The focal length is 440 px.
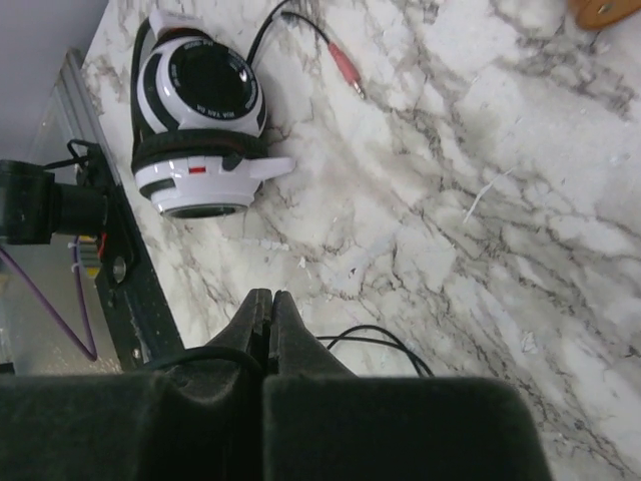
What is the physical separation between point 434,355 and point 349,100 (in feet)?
0.587

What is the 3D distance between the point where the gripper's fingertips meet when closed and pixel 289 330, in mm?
47

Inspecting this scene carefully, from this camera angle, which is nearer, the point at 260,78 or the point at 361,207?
the point at 361,207

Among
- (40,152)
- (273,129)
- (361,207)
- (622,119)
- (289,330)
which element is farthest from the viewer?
(40,152)

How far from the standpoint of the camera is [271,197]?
0.353 metres

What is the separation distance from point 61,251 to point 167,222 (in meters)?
0.294

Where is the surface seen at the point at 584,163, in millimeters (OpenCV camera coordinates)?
(128, -37, 220)

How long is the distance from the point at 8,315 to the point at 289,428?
0.973 meters

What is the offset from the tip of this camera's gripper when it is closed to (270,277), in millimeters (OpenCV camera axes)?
(-25, 10, 204)

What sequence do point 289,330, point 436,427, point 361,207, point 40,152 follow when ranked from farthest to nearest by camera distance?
point 40,152 > point 361,207 > point 289,330 > point 436,427

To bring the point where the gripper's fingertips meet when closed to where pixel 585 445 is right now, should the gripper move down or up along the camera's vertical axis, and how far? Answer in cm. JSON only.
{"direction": "down", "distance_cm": 7.9}

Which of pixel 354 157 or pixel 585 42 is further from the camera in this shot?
pixel 354 157

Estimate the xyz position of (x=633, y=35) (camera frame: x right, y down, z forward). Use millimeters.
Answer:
(144, -94, 209)

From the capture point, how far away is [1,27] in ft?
1.849

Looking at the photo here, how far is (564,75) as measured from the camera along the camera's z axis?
0.742 feet

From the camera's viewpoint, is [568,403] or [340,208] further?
[340,208]

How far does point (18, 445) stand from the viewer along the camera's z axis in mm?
29

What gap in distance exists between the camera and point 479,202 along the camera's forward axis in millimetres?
250

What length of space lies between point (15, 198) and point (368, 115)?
36.2 centimetres

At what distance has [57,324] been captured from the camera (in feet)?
2.060

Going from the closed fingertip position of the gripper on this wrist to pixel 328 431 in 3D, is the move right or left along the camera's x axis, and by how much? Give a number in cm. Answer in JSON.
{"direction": "right", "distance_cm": 1.6}

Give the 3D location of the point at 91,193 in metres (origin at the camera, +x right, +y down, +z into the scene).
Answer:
(-0.274, -0.056, 0.499)

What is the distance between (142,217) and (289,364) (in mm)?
451

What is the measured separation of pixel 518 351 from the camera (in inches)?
9.25

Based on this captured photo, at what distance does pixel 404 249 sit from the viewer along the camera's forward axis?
0.278 meters

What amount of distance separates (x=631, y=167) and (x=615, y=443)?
5.01 inches

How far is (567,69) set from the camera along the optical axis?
0.225 meters
